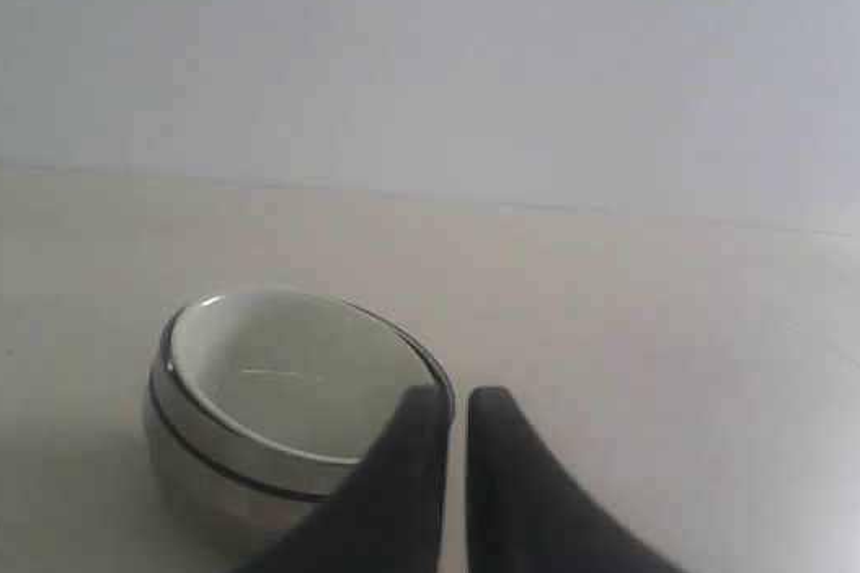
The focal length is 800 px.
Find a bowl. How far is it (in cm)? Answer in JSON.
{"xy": [257, 441], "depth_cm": 31.6}
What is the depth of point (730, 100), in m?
0.964
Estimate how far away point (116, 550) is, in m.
0.357
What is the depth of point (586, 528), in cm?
8.1
